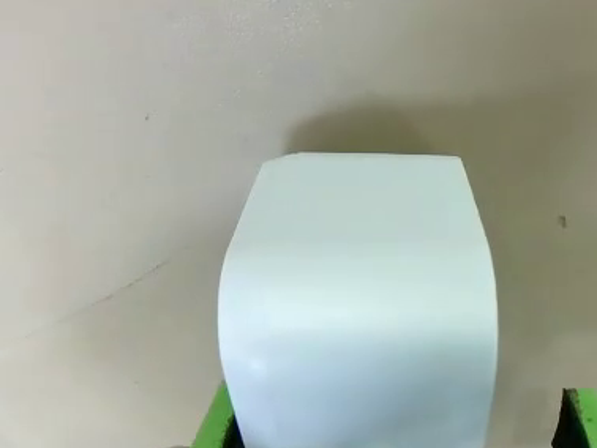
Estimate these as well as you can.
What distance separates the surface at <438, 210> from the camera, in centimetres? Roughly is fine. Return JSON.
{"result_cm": 10}

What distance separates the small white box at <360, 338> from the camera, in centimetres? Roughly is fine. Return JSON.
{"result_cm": 9}

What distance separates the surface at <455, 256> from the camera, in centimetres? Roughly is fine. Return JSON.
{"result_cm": 9}

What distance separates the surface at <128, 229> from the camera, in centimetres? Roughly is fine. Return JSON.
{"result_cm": 16}

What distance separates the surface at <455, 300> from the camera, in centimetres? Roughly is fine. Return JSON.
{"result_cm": 9}

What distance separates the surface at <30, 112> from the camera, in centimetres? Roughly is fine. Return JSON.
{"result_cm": 15}

